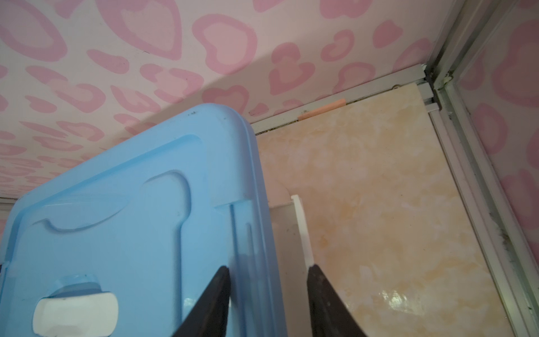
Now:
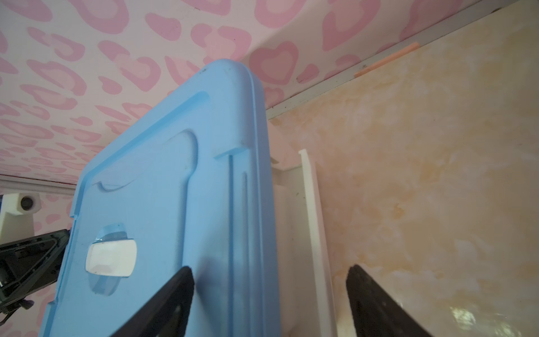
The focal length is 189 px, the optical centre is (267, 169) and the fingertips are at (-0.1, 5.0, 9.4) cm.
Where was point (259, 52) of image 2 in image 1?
[211, 91]
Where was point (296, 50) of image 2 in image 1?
[247, 92]
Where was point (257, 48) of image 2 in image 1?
[210, 87]
